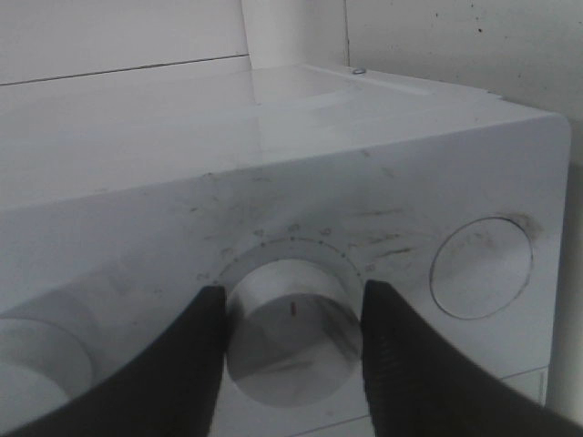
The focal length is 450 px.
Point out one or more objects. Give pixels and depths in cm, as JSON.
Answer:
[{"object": "flat round button", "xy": [480, 269], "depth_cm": 14.4}]

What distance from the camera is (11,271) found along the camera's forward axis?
114 mm

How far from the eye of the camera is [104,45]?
795mm

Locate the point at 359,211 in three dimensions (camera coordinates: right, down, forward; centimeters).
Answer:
(1.9, 0.3, 12.9)

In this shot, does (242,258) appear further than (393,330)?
Yes

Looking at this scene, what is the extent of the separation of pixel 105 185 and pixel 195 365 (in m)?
0.06

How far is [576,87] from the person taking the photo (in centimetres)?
15.4

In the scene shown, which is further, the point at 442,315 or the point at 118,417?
the point at 442,315

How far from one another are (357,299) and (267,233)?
0.04 metres

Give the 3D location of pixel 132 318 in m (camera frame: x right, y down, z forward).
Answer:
(-0.043, 0.032, 0.125)

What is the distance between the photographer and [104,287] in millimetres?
120

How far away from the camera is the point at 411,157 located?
12.8cm

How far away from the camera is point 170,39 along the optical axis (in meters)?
0.83

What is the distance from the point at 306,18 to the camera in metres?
0.48

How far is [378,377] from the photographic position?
10.2 centimetres

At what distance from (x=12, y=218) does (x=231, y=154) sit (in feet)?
0.19

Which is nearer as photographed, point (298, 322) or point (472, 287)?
point (298, 322)
